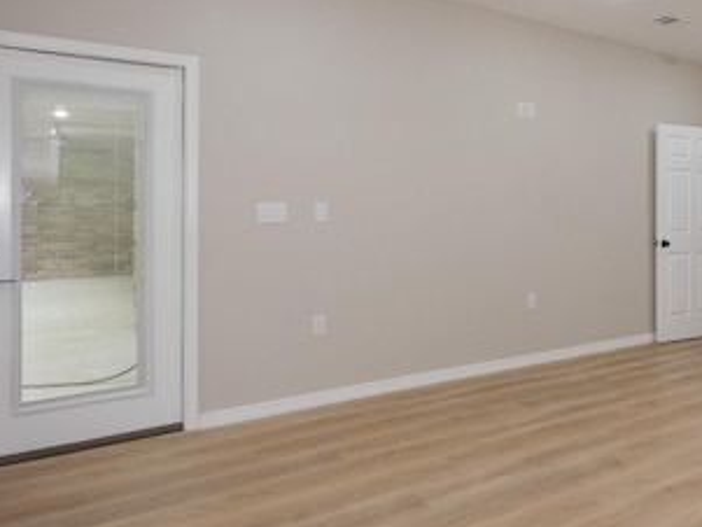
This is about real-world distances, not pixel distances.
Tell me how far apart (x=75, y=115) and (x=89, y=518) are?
2099 millimetres

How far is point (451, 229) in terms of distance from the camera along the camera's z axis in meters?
4.86

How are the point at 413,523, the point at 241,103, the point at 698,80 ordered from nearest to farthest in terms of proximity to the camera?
the point at 413,523 → the point at 241,103 → the point at 698,80

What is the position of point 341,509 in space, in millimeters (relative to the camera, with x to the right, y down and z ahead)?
(-12, 1069, 2862)

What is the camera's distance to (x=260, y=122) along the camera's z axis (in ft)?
13.8

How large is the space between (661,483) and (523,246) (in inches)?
106

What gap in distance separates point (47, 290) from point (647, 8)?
443 cm

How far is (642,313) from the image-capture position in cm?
573

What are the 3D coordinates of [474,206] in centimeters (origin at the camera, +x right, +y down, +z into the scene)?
(99, -45, 494)

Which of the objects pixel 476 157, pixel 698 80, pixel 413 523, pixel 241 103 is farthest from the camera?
pixel 698 80

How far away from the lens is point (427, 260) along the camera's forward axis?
15.7ft

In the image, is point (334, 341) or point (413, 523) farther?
point (334, 341)

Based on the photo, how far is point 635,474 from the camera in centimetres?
288

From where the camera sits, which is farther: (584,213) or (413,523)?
(584,213)

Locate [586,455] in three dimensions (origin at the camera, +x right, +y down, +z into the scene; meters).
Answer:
(1.24, 1.02, 3.18)

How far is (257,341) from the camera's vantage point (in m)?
4.25

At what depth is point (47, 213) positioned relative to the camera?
12.7 feet

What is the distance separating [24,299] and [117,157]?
2.91 feet

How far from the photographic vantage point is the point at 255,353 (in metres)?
4.24

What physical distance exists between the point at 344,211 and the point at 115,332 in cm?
152

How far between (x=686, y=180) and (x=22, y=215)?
539cm

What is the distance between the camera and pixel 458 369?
4897 millimetres
